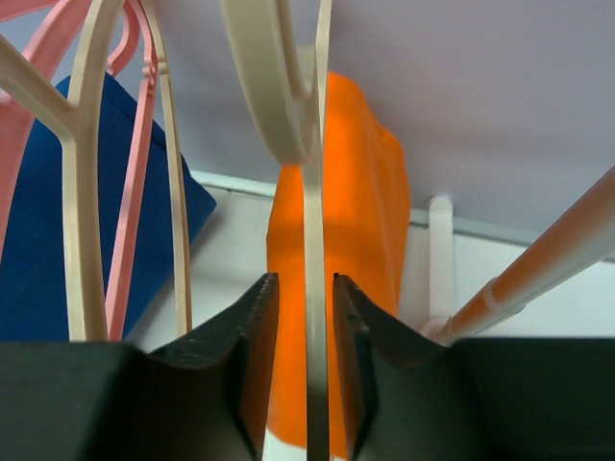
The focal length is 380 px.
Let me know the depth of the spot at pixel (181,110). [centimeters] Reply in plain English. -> I'd estimate 46.5cm.
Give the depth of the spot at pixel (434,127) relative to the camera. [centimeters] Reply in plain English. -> The spot at pixel (434,127) sits about 37.9cm away.
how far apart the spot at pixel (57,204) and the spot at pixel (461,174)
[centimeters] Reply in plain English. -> Around 41.6cm, point to point.
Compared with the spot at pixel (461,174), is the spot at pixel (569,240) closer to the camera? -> yep
